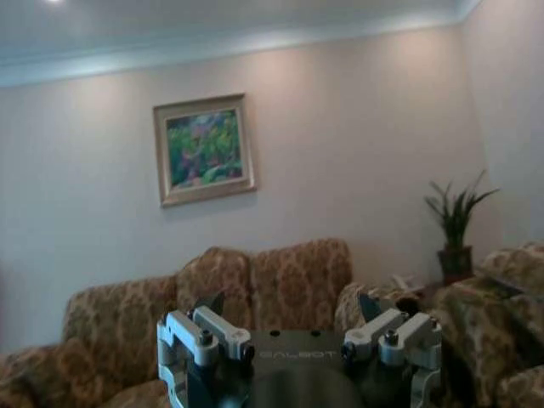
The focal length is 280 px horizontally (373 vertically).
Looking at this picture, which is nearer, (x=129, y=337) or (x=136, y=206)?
(x=129, y=337)

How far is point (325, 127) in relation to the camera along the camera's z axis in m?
2.444

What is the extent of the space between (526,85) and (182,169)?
9.161ft

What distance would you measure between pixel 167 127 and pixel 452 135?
2.552 m

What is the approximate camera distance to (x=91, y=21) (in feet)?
6.946

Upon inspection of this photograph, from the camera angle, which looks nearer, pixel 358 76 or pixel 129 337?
pixel 129 337

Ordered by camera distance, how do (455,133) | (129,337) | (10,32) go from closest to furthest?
(129,337)
(10,32)
(455,133)

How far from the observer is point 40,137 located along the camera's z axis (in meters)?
2.226

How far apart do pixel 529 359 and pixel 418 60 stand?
2.179 metres

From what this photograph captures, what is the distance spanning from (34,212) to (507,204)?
155.29 inches

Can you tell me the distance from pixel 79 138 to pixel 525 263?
9.558 ft

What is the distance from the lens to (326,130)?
8.011 feet

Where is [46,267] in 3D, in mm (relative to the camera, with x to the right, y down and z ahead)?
(-1776, 342, 2114)

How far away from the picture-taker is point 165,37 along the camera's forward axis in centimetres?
234.5

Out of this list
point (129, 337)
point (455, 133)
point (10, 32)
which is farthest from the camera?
point (455, 133)

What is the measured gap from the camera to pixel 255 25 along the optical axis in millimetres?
2423

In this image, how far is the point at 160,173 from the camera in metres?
2.259

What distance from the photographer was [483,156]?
2.540m

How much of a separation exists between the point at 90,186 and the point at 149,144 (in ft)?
1.721

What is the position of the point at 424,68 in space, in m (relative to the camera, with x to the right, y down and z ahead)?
(1.402, -0.989, 2.585)

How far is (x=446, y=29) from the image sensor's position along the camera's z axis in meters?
2.653

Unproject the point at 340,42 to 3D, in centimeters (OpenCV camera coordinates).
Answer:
(59.9, -115.3, 254.2)
